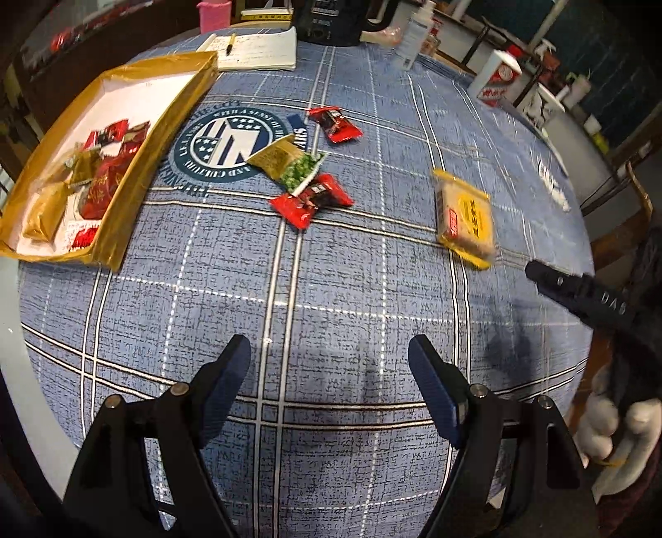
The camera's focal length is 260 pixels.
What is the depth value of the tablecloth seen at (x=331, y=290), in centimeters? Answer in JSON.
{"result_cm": 18.4}
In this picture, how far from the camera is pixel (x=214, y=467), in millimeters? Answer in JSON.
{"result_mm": 123}
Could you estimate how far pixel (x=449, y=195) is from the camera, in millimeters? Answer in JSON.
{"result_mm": 222}
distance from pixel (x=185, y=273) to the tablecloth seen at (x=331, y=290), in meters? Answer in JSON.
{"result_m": 0.109}
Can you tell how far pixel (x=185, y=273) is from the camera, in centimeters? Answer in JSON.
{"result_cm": 16.5}
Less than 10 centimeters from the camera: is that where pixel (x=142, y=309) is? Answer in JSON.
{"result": false}
